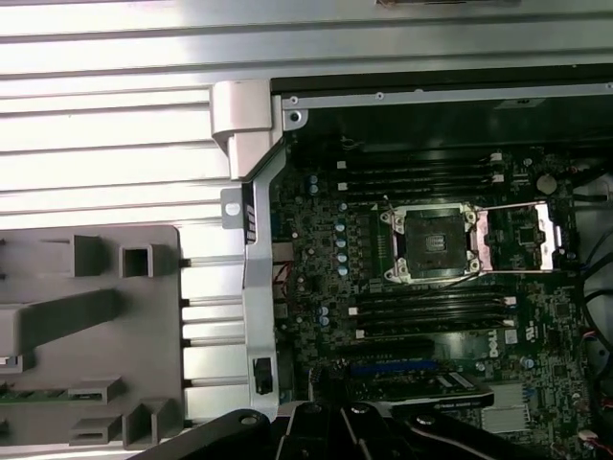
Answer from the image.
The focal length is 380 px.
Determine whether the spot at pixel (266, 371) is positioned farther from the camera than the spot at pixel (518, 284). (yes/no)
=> no
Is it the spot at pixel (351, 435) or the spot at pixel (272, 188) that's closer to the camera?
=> the spot at pixel (351, 435)
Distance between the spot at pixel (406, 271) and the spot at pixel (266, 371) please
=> 0.196 m
